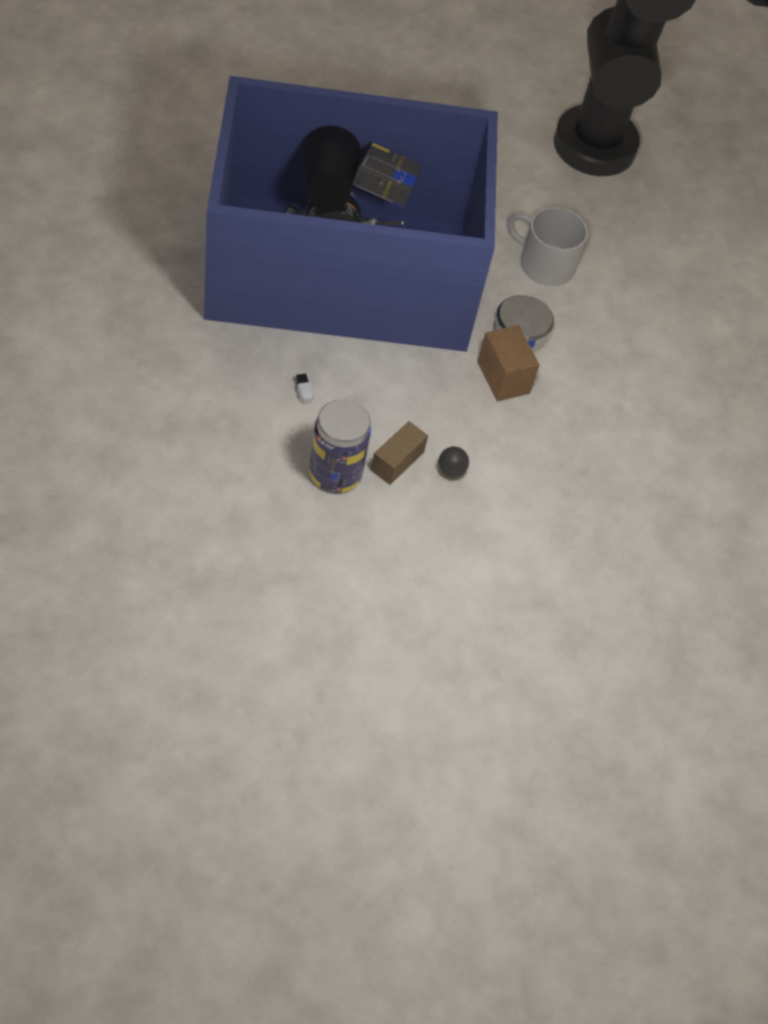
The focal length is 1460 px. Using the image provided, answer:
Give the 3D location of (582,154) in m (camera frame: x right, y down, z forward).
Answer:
(0.313, -0.564, 2.309)

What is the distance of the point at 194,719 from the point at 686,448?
0.80 meters

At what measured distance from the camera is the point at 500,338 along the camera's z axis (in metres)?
2.04

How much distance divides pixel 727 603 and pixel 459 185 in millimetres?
736

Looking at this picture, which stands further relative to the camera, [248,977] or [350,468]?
[350,468]

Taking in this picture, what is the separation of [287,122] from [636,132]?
60.6 centimetres

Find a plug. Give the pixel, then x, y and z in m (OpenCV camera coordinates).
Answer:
(304, 388), at (-0.110, -0.171, 2.020)

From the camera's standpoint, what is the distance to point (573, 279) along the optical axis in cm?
221.2

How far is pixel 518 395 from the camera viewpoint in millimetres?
2075

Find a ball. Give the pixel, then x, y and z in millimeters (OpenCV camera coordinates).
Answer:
(453, 461), at (93, -68, 1957)

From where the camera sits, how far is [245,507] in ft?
6.32

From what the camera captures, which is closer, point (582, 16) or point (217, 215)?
point (217, 215)

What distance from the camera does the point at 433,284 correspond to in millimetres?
1994

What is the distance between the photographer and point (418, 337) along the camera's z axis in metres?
2.09

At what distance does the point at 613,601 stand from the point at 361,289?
54.6 centimetres

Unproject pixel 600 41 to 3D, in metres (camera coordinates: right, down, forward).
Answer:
(0.324, -0.703, 2.186)

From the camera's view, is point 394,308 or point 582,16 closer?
point 394,308

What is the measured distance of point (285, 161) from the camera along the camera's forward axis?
2153mm

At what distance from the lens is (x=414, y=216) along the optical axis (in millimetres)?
2233
